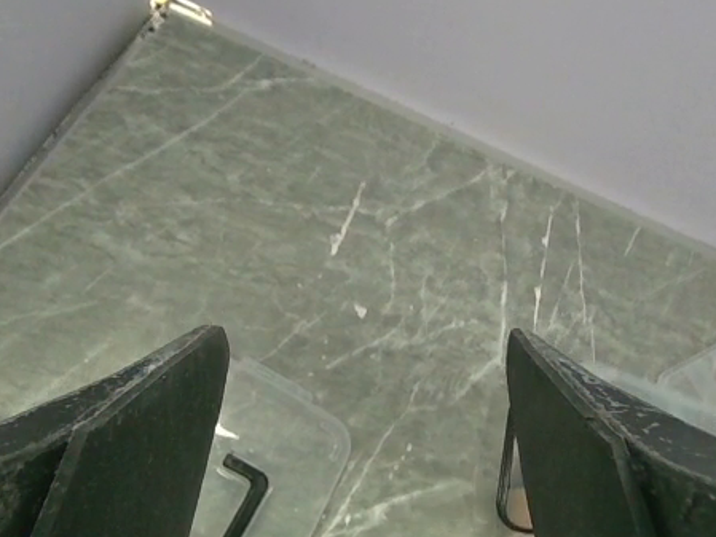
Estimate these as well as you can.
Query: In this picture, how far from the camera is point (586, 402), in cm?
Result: Approx. 10 centimetres.
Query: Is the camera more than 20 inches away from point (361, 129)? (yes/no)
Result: Yes.
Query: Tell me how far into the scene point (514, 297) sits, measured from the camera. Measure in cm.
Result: Approx. 66 centimetres.
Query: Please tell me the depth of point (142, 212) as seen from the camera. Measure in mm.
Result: Approx. 591 millimetres.
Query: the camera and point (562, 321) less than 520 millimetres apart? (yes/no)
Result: No.
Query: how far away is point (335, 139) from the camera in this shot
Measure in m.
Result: Approx. 0.70 metres.
